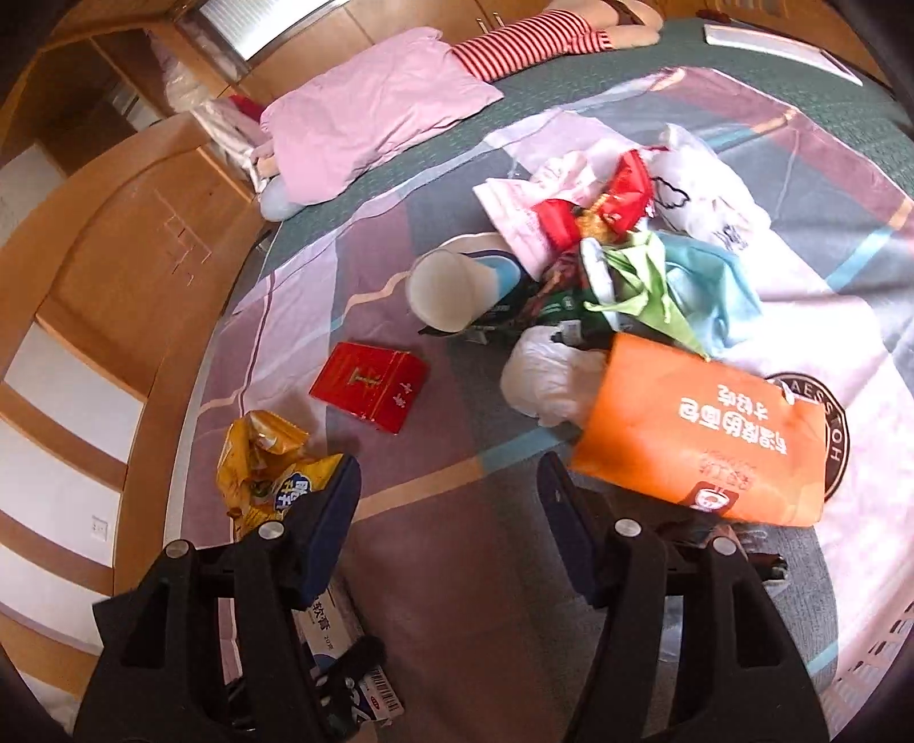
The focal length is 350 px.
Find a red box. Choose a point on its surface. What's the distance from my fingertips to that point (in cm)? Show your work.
Where the fingertips would meet: pixel (455, 468), depth ≈ 12.9 cm
Red box: pixel (372, 386), depth ≈ 24.8 cm
Forward = object depth − fingertip depth = 24.8 − 12.9 = 11.9 cm
Right of the fingertips ≈ -5.9 cm
Down from the fingertips ≈ -2.6 cm
Distance = √(forward² + right² + down²) = √(11.9² + (-5.9)² + (-2.6)²) = 13.5 cm
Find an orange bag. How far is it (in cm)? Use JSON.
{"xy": [702, 440], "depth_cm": 11.2}
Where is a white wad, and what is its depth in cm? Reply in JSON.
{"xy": [548, 376], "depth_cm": 16.9}
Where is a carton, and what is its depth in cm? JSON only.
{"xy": [337, 628], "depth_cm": 16.3}
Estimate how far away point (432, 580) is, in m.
0.177
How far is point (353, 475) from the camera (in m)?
0.107
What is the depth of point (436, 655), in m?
0.149
